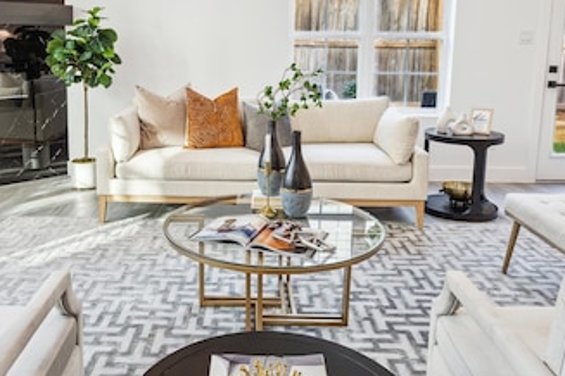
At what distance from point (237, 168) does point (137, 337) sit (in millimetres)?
1623

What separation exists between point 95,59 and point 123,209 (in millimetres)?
1194

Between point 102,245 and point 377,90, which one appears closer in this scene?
point 102,245

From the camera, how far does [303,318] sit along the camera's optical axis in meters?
2.55

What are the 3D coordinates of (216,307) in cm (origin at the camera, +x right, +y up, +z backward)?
(-29, -53, -266)

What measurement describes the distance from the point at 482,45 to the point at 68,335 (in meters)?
4.29

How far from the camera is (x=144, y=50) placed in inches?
192

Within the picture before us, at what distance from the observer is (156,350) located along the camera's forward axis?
228cm

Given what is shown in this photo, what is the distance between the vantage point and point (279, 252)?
7.00 ft

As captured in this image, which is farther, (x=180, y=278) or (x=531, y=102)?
(x=531, y=102)

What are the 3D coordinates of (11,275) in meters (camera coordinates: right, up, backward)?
(-1.37, -0.44, -2.95)

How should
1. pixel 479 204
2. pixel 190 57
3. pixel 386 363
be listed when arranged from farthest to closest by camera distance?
pixel 190 57
pixel 479 204
pixel 386 363

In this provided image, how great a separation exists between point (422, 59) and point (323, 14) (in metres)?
0.93

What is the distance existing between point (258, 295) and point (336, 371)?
0.87 meters

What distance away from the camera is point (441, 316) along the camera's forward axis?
5.77 ft

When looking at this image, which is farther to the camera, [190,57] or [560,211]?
[190,57]

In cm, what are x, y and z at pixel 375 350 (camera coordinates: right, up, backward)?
(35, -62, -235)

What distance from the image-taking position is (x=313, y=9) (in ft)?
16.4

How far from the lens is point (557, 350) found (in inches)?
47.9

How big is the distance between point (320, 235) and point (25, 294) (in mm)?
1460

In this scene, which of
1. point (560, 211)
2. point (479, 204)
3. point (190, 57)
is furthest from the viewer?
point (190, 57)

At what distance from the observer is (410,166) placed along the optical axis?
382cm

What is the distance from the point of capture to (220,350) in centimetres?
143
